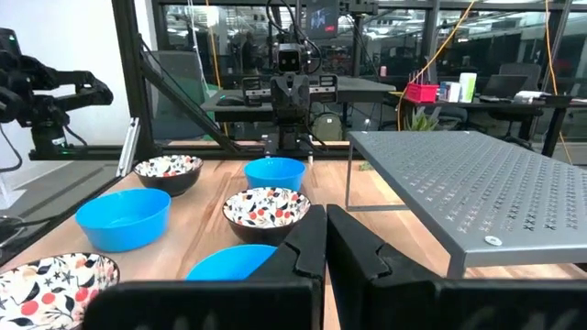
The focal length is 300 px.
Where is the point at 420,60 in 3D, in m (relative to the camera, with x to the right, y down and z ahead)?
(1.267, -1.120, 3.086)

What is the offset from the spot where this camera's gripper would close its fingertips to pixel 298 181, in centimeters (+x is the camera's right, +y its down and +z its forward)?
(-1.2, 0.9, 44.2)

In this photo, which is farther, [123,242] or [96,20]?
[96,20]

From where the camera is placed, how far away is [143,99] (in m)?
0.707

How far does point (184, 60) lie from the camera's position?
1.671 meters

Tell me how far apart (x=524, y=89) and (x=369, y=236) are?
2.904 meters

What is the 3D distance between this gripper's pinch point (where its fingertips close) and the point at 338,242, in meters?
0.029

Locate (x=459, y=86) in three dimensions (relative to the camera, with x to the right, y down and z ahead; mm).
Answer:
(1159, -581, 2127)

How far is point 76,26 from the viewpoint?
2.600 m

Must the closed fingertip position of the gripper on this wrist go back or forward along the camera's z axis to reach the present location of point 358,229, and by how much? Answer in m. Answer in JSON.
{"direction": "back", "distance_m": 0.028}

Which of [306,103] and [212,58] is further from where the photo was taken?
[212,58]

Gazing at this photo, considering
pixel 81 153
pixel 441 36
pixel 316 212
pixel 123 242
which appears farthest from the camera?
pixel 441 36

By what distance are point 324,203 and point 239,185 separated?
0.602 feet

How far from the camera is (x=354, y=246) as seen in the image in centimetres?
7.2

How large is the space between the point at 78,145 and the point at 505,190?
3.159 ft

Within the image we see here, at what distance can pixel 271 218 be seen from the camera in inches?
17.88

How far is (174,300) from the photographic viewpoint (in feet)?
0.114

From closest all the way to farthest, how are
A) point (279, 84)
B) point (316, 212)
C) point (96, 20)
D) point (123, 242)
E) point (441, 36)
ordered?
point (316, 212), point (123, 242), point (279, 84), point (96, 20), point (441, 36)

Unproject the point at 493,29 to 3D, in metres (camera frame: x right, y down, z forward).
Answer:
(2.028, -1.433, 3.062)

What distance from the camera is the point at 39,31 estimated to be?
94.71 inches

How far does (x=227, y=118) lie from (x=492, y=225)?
1.087m

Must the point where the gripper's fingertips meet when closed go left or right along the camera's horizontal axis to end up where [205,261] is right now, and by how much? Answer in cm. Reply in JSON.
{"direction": "left", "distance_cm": 10.8}

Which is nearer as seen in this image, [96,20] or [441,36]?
[96,20]

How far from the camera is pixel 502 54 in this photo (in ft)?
10.251

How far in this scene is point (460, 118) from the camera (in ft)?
8.633

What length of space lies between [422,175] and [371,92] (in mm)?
976

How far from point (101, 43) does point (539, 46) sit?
14.443ft
